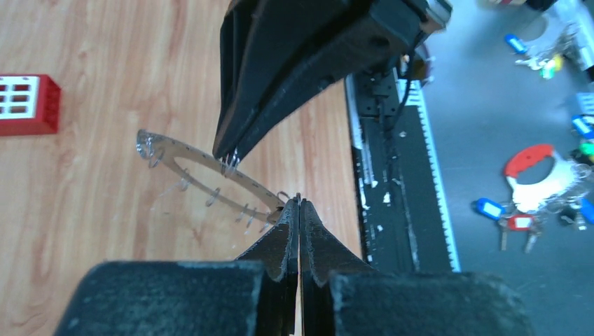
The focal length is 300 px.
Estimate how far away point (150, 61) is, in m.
0.422
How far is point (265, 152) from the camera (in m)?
0.412
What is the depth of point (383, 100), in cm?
47.1
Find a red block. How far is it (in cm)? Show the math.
Position in the image: (29, 91)
Endpoints: (30, 74), (30, 134)
Size in the image = 134 - 74 = 60 px
Actual size ≈ 7.0 cm
Depth = focal length · actual size / size in the image = 300 · 7.0 / 60 = 35.0 cm
